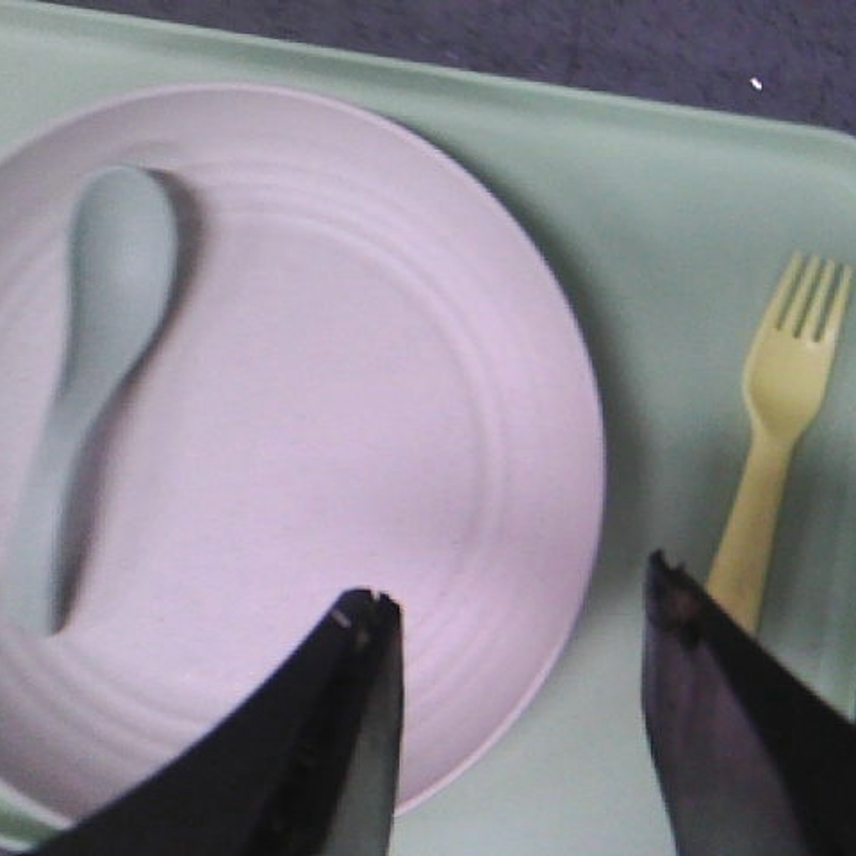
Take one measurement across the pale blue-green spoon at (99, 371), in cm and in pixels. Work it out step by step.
Real span ≈ 14.5 cm
Opposite edges: (47, 634), (139, 170)
Span in the image = √((139 - 47)² + (634 - 170)²) = 473 px
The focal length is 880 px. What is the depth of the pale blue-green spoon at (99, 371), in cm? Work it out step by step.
Depth = focal length · real span / span in the image = 880 · 14.5 / 473 = 27.0 cm
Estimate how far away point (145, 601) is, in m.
0.28
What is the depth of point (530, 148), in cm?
29.4
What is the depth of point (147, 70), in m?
0.30
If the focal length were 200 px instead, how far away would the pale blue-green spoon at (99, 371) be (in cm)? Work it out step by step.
Depth = focal length · real span / span in the image = 200 · 14.5 / 473 = 6.1 cm
